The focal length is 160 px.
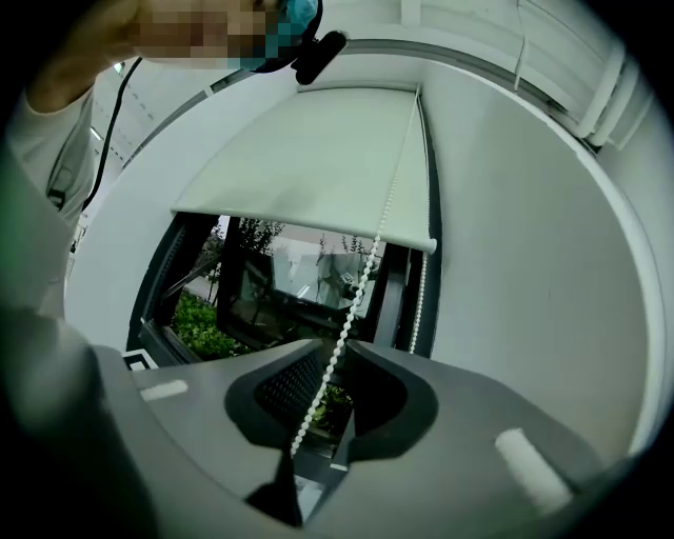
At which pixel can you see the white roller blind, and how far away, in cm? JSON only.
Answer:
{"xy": [316, 167], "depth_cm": 19.4}

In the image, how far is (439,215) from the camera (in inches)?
10.43

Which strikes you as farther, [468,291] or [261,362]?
[468,291]

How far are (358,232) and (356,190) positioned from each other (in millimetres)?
57

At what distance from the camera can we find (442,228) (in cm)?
25.3

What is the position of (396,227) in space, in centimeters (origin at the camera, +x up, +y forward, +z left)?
(3.8, 14.9, -5.7)

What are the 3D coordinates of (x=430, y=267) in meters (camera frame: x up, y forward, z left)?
(-0.002, 0.233, -0.147)

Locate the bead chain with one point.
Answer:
(335, 359)

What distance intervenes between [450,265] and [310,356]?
0.22 metres

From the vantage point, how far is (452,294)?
18.2 centimetres

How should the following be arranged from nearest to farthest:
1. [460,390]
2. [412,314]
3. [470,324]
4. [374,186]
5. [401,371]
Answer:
[460,390] < [401,371] < [470,324] < [374,186] < [412,314]

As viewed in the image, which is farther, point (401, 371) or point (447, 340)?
point (447, 340)

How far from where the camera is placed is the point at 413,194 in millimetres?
162

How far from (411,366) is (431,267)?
0.21 meters

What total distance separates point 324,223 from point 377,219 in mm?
54

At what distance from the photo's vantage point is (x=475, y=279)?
0.452 ft

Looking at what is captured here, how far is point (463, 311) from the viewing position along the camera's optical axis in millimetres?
147

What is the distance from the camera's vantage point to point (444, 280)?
0.695 ft

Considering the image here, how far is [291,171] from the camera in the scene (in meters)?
0.20
